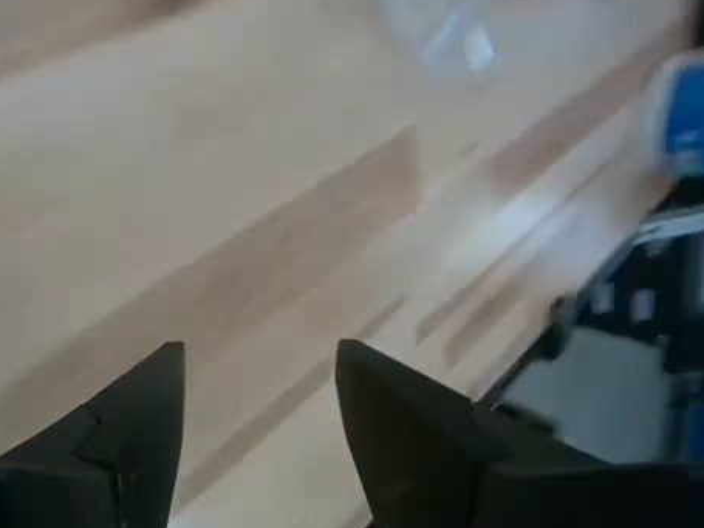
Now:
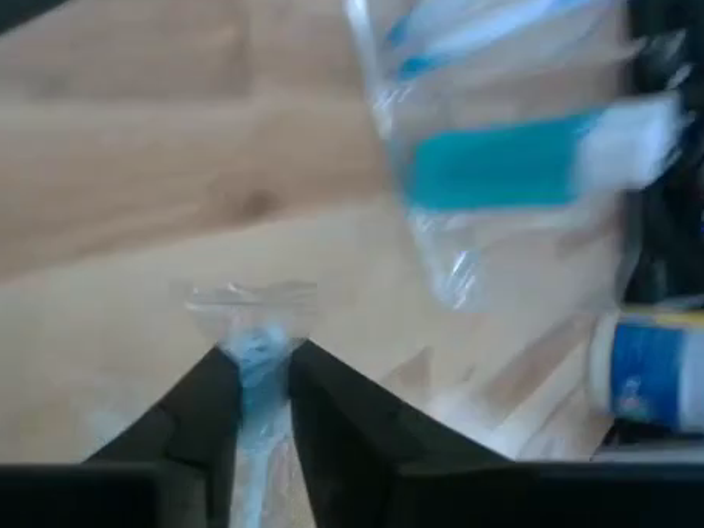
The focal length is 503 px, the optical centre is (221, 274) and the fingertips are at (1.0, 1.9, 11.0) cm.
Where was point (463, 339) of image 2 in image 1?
[461, 113]
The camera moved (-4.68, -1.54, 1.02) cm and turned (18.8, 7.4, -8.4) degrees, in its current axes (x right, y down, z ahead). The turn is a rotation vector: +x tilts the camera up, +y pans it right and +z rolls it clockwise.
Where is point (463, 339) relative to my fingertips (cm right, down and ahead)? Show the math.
In image 1: (461, 113)
Lens distortion: small
With the camera's turn undone = (461, 113) rotated by (-18.8, -7.4, 8.4) degrees = (386, 315)
Shift in x = 386 - 463 = -77 px
Pixels from centre = 386 - 221 = 165 px
Depth = (focal length × move right - pixels from centre × move ahead) / shift = (503 × (-4.68) - 165 × 1.02) / (-77) = (-2354.04 - 168.3) / (-77) = -2522.34 / (-77) = 32.8 cm
Right of the camera ≈ 15.9 cm
Down from the camera ≈ 4.3 cm
Offset = (right, down, depth) - fingertips = (15.9, 4.3, 32.8) - (1.0, 1.9, 11.0) = (14.9, 2.4, 21.8) cm
Between the fingers? no
